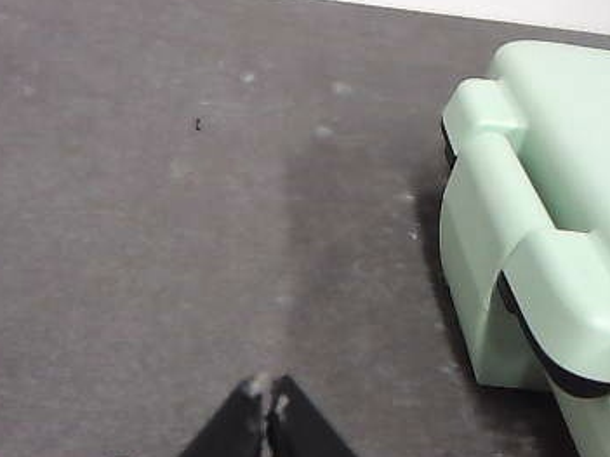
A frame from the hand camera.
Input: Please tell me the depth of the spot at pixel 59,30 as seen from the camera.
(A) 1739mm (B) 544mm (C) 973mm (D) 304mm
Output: (B)
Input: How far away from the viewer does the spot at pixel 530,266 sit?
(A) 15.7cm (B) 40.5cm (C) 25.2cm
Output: (C)
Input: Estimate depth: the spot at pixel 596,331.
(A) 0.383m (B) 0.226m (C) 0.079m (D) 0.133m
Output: (B)
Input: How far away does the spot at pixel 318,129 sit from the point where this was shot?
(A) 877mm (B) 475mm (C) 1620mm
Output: (B)
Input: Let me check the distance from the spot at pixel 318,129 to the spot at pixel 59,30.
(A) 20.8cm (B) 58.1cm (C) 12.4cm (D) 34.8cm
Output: (A)
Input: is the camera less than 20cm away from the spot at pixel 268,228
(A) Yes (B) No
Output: (B)
